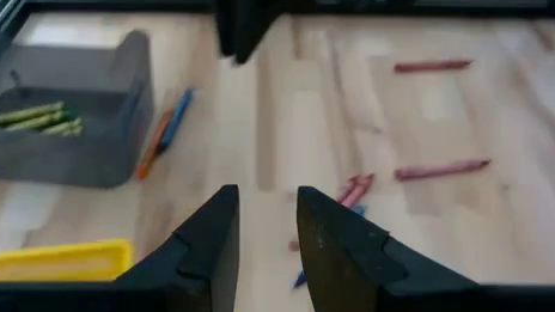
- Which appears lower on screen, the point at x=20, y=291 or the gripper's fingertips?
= the point at x=20, y=291
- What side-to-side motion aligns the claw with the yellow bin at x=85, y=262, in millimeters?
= left: 110
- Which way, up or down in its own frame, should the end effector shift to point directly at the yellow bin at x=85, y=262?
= down
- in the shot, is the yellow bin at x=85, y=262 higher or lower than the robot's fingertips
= lower
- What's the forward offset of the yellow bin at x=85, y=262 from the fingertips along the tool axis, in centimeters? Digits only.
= 11.7
